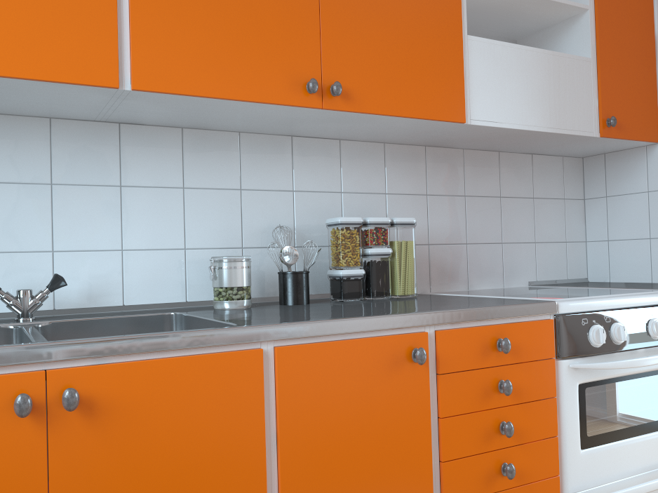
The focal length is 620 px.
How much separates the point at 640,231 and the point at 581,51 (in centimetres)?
77

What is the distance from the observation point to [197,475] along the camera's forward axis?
1193mm

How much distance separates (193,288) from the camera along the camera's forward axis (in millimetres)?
1888

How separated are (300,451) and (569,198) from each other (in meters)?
1.92

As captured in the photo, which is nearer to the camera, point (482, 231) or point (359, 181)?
point (359, 181)

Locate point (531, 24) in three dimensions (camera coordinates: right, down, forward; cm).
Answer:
(78, -86, 244)

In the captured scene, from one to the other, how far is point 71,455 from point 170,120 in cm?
102

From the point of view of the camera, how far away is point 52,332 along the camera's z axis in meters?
1.53

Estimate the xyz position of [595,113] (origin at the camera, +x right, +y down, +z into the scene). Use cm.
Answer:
(97, -49, 230)

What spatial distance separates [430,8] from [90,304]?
4.41 feet

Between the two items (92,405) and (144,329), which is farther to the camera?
(144,329)

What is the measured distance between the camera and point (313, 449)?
132cm

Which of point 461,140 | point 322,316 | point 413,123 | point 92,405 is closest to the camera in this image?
point 92,405

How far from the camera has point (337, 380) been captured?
135 centimetres

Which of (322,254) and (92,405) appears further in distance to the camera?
(322,254)

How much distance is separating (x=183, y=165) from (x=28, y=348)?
94 cm

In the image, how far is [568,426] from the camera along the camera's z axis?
5.60 ft

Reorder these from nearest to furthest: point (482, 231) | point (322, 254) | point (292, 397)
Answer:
1. point (292, 397)
2. point (322, 254)
3. point (482, 231)

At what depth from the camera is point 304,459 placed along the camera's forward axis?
1308 millimetres

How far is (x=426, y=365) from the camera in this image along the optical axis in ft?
4.84

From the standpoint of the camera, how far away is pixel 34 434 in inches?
41.4

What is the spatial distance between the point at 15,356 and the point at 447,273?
1664mm

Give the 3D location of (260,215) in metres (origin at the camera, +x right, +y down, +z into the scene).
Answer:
(-0.22, -0.10, 2.01)
